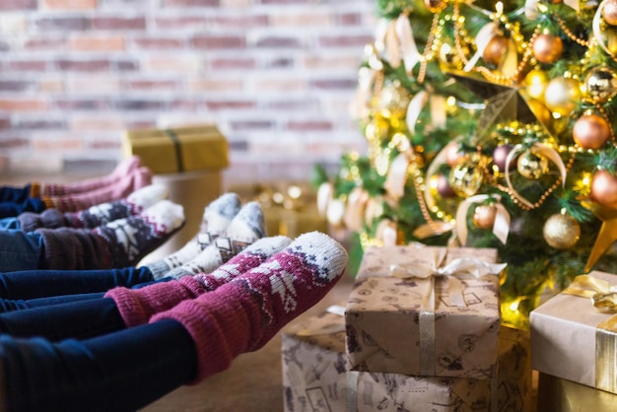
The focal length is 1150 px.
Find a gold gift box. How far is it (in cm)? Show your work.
Location: (178, 149)
Edge pixels: (124, 147), (228, 150)
Size in the image = sqrt((228 - 124)^2 + (150 - 147)^2) = 104 px
Real size: about 24.0 cm
Depth = focal length * real size / size in the image = 1150 * 24.0 / 104 = 265.4 cm
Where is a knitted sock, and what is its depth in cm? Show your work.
Location: (258, 301)
Edge pixels: (195, 344), (341, 247)
Size in the image = sqrt((341 - 195)^2 + (344 - 247)^2) = 175 px
Real size: about 25.8 cm
Depth = focal length * real size / size in the image = 1150 * 25.8 / 175 = 169.5 cm
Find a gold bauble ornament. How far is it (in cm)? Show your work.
Location: (466, 177)
Edge pixels: (459, 195), (473, 159)
Size in the image = sqrt((473 - 459)^2 + (195 - 159)^2) = 39 px
Real size: about 7.3 cm
Depth = focal length * real size / size in the image = 1150 * 7.3 / 39 = 215.3 cm
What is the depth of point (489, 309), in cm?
180.4
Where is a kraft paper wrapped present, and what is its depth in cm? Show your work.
Location: (424, 312)
Edge pixels: (345, 316), (499, 307)
Size in the image = sqrt((499 - 345)^2 + (316 - 307)^2) = 154 px
Real size: about 24.4 cm
Depth = focal length * real size / size in the image = 1150 * 24.4 / 154 = 182.2 cm
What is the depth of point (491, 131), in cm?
217.5
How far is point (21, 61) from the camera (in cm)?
351.5
